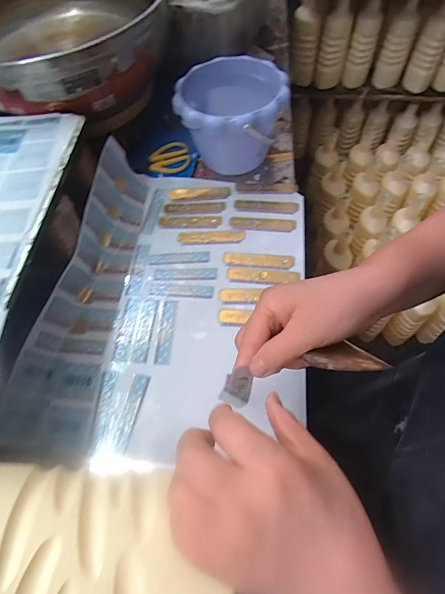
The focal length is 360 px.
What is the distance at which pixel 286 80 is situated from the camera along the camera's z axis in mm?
482

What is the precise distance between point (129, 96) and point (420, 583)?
0.577 m

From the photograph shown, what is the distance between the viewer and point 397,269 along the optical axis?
0.276 meters

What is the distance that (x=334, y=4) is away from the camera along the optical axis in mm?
943

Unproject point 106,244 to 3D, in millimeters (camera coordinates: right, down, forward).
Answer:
(-160, -73, 495)

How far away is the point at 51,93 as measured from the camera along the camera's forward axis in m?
0.431

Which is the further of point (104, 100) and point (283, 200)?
point (283, 200)

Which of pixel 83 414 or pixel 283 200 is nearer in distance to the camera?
pixel 83 414

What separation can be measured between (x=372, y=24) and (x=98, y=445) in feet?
3.970

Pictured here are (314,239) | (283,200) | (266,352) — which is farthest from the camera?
(314,239)

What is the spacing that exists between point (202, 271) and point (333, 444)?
0.840 feet

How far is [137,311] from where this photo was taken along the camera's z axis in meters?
0.453

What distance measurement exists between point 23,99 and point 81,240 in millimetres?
181

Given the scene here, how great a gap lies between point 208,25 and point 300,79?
67.3 cm

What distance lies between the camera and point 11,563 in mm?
203

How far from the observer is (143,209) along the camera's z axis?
0.540 metres

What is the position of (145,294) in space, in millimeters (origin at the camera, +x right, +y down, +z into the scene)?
(-99, -3, 465)

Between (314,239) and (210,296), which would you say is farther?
(314,239)

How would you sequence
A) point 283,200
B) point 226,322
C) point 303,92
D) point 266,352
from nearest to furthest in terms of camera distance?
point 266,352 < point 226,322 < point 283,200 < point 303,92

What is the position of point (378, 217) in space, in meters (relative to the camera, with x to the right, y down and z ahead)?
(0.410, -0.209, 0.948)

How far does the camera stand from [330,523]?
197mm

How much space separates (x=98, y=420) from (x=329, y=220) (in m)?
0.797

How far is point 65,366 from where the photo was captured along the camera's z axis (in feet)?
1.387
